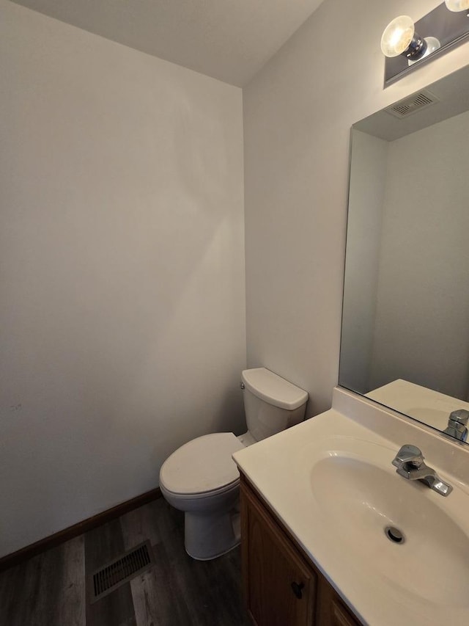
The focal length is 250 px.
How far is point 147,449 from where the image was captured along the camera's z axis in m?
1.57

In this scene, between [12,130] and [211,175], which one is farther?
[211,175]

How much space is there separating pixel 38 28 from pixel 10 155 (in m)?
0.53

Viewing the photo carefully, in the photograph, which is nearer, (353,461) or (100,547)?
(353,461)

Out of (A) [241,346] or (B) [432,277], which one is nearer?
(B) [432,277]

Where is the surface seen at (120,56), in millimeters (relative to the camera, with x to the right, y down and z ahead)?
(-539, -1213, 1199)

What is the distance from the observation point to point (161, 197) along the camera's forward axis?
1.38 m

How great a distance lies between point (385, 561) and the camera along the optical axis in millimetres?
636

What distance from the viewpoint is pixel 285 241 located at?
4.35 feet

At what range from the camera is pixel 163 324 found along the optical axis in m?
1.49

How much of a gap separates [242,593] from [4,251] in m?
1.83

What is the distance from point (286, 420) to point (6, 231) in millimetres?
1529

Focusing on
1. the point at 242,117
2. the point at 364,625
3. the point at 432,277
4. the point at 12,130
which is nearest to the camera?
the point at 364,625

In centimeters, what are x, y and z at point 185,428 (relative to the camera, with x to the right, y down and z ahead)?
(-33, 76, 167)

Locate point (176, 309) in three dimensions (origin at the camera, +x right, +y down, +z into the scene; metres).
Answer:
(-0.34, -0.02, 1.51)

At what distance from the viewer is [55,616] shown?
1088mm

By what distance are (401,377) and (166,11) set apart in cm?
172

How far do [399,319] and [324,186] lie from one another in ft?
2.06

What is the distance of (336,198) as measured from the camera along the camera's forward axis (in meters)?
1.04

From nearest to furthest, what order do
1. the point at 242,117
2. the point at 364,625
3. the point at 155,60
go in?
the point at 364,625
the point at 155,60
the point at 242,117

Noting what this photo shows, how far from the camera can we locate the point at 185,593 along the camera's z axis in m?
1.17

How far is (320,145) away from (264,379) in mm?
1169

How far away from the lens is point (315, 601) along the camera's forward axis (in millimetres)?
626
